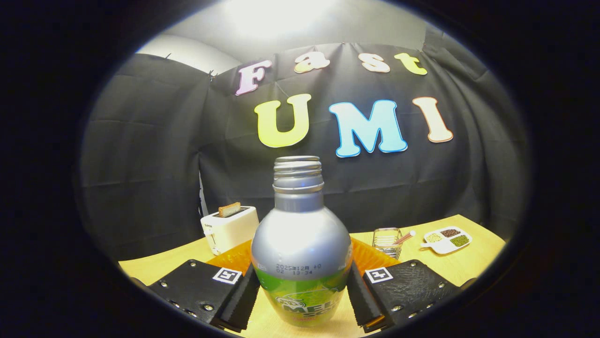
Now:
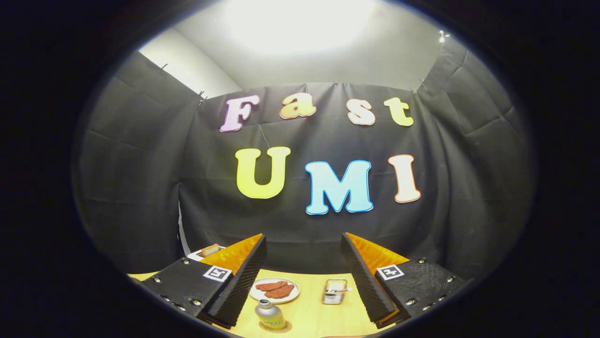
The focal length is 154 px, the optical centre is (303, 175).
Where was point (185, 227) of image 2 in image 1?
[206, 197]
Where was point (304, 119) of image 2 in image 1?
[320, 71]
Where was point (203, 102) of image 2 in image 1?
[214, 78]
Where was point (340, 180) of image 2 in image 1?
[368, 119]
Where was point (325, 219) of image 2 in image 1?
[358, 162]
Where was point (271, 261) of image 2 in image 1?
hidden
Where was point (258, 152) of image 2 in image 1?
[277, 103]
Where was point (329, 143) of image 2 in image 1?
[349, 88]
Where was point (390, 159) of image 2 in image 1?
[414, 100]
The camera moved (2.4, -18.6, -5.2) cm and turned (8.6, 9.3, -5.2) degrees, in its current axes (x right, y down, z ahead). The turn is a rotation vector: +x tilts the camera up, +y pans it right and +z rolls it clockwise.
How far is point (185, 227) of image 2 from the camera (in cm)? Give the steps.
Same point in image 1: (206, 197)
Lens distortion: too large to triangulate
Depth by eye ≈ 75.3 cm
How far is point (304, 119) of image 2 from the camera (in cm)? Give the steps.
Same point in image 1: (320, 71)
Lens distortion: too large to triangulate
Depth by eye ≈ 80.5 cm
